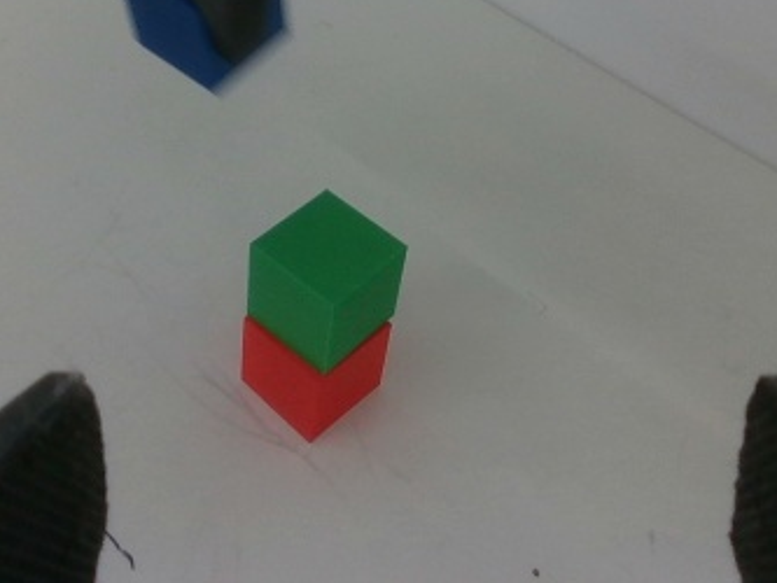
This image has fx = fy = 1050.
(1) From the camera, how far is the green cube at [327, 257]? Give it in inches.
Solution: 18.1 in
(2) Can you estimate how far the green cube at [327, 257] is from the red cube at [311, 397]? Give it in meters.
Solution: 0.078 m
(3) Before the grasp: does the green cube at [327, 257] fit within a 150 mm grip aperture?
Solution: Yes
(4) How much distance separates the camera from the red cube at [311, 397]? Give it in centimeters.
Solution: 49.5 cm
